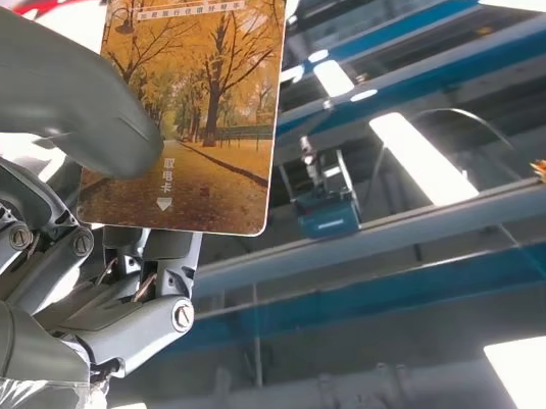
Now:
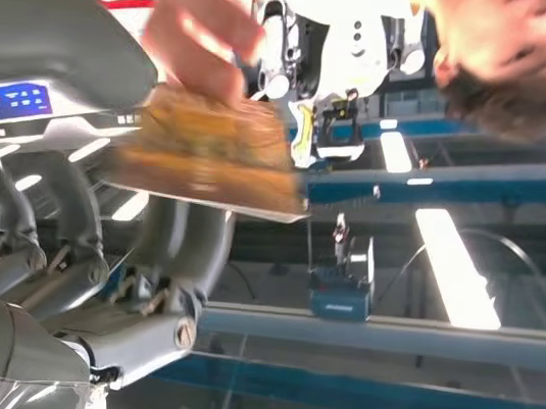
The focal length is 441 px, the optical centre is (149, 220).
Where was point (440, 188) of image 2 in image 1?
[384, 95]
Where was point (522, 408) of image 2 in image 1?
[521, 252]
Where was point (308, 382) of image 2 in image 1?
[326, 301]
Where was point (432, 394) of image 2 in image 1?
[440, 270]
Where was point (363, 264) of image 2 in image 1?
[339, 176]
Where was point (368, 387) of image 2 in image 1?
[381, 285]
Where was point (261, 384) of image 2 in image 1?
[284, 319]
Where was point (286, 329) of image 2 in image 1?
[289, 264]
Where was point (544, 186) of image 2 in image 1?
[474, 61]
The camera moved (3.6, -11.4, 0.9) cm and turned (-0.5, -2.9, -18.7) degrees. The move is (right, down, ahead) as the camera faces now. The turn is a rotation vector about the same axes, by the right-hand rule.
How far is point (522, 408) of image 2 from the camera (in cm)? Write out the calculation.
In image 1: (521, 252)
Lens distortion: small
Corrected for the turn = (521, 252) rotated by (0.5, 2.9, 18.7) degrees = (529, 376)
Parallax in y = 376 - 408 = -32 px
Pixels from centre = 376 - 220 = 156 px
Depth = (focal length * move down - pixels from centre * move ahead) / parallax = (441 * (-11.4) - 156 * 0.9) / (-32) = (-5027.4 - 140.4) / (-32) = -5167.8 / (-32) = 161.5 cm
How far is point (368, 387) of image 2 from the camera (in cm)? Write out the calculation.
In image 1: (381, 285)
Lens distortion: small
Corrected for the turn = (381, 285) rotated by (0.5, 2.9, 18.7) degrees = (376, 359)
Parallax in y = 359 - 387 = -28 px
Pixels from centre = 359 - 220 = 139 px
Depth = (focal length * move down - pixels from centre * move ahead) / parallax = (441 * (-11.4) - 139 * 0.9) / (-28) = (-5027.4 - 125.1) / (-28) = -5152.5 / (-28) = 184.0 cm
